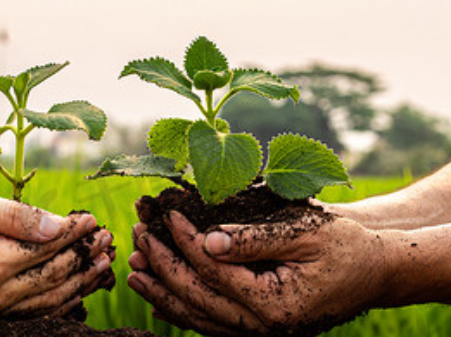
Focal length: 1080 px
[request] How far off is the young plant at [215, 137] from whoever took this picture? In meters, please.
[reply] Close to 0.71 meters.
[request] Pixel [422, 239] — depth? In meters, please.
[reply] The depth is 0.75 meters.
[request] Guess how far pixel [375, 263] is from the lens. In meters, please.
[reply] It's roughly 0.73 meters from the lens.
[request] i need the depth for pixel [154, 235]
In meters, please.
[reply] Maybe 0.77 meters.
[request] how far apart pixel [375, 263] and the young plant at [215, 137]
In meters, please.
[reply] approx 0.14 meters
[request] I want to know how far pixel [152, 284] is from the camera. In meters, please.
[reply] Estimated at 0.78 meters.
